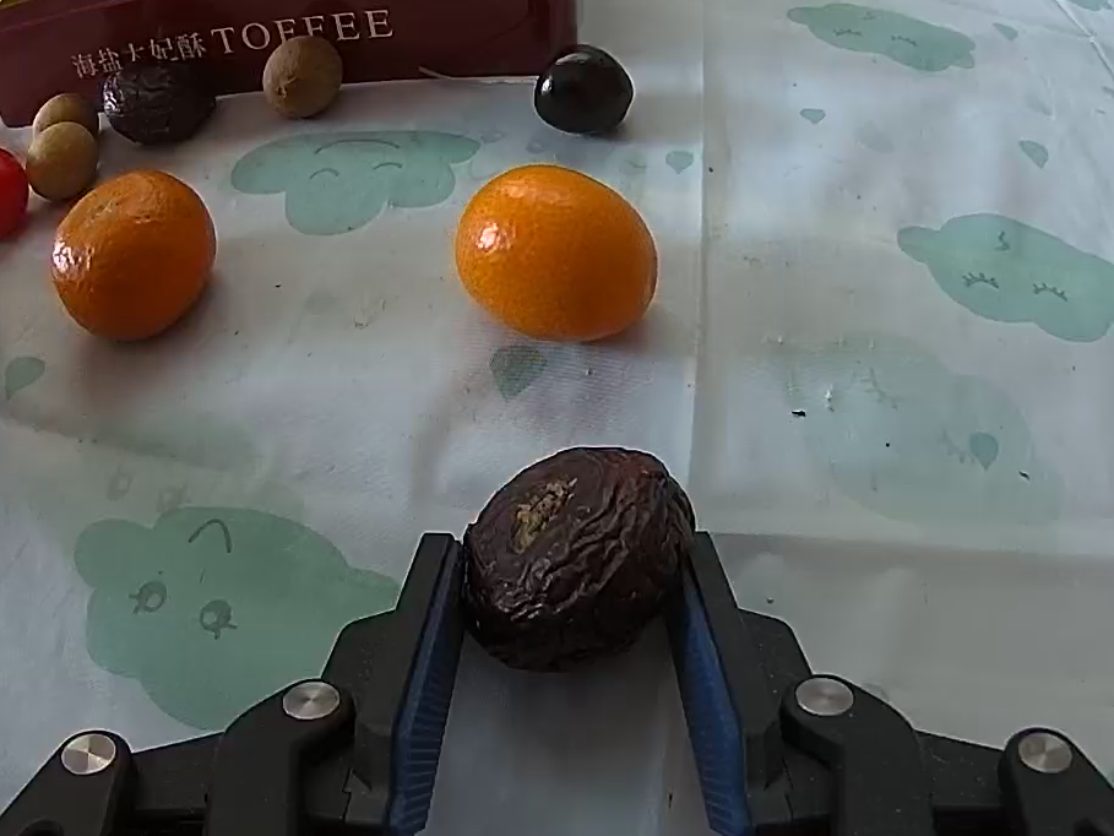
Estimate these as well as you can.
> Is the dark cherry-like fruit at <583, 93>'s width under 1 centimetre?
no
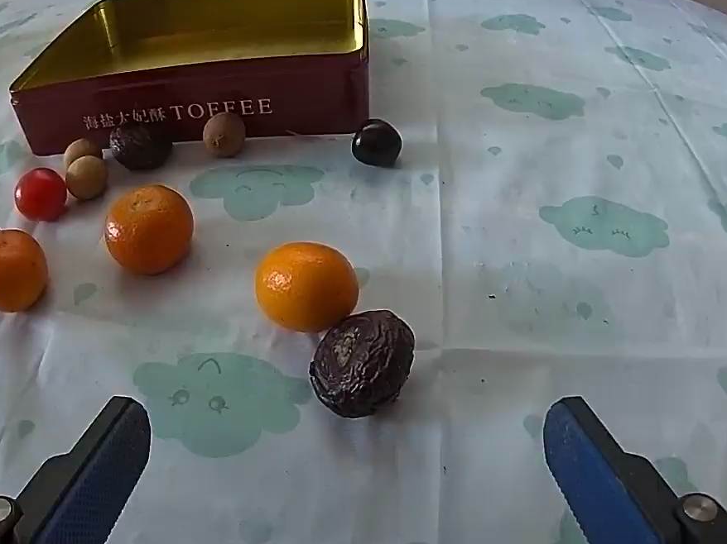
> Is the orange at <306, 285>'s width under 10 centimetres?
yes
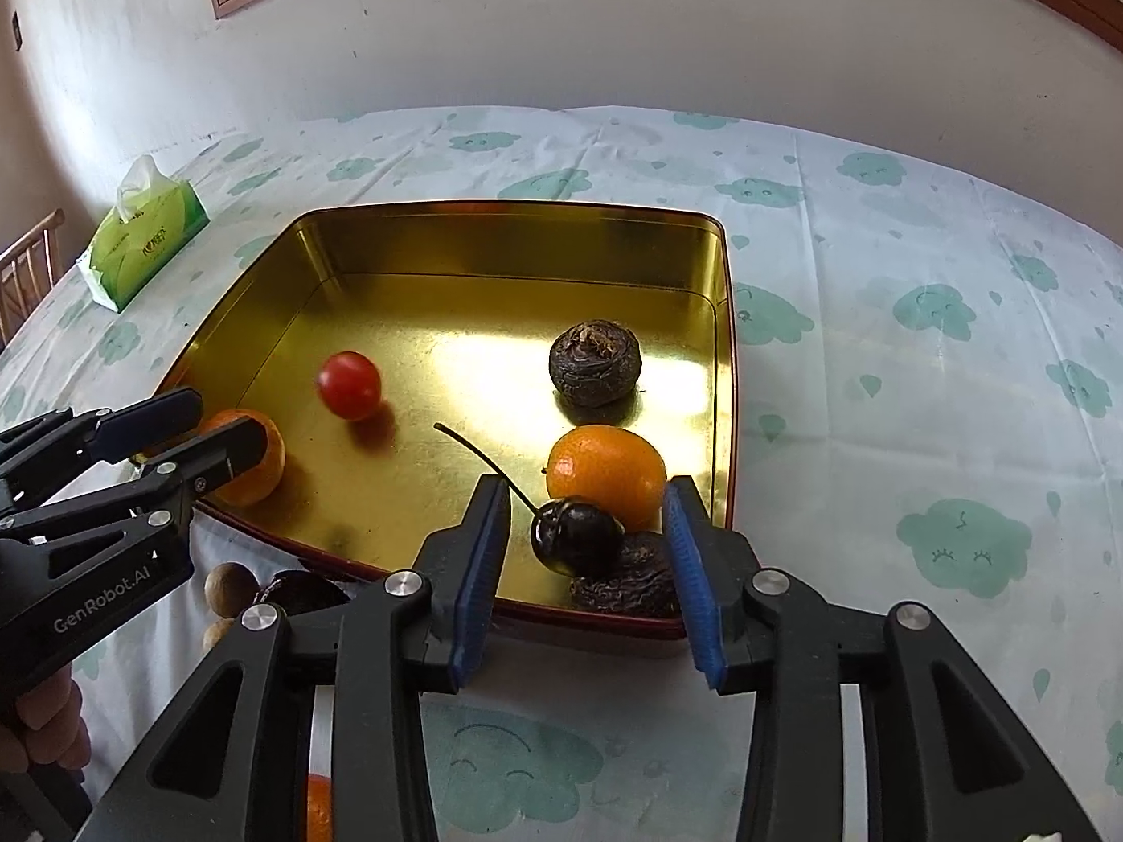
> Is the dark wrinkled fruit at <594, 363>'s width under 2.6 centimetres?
no
